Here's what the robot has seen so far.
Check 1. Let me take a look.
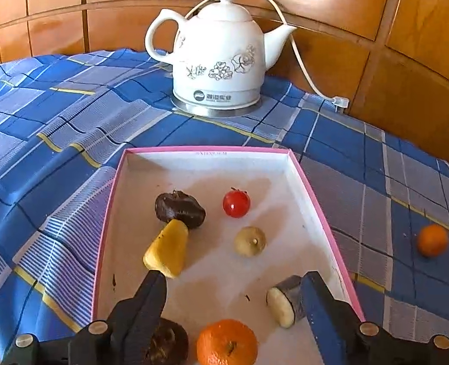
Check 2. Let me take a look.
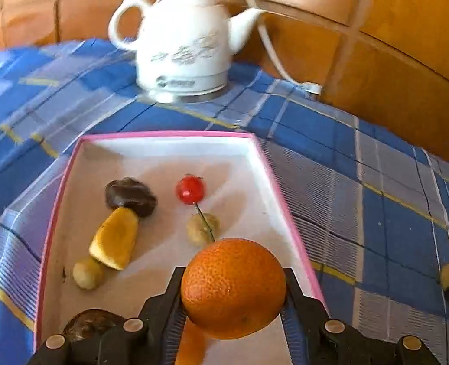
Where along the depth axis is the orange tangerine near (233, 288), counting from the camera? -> 3.4 inches.
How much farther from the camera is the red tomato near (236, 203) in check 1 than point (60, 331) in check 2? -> 4.0 inches.
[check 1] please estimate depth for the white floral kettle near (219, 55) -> 13.3 inches.
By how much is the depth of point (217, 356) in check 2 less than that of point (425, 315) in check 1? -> 1.5 inches.
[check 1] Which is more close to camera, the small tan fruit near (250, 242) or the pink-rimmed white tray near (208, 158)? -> The small tan fruit.
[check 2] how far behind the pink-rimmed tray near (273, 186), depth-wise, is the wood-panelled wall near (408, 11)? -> 3.3 inches.
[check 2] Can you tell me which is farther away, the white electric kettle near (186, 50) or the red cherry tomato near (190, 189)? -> The white electric kettle.
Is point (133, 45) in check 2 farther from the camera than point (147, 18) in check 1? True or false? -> False.
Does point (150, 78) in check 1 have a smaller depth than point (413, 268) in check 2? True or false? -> False.
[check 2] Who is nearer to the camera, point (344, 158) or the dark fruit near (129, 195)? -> The dark fruit near (129, 195).
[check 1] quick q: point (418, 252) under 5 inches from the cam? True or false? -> False.
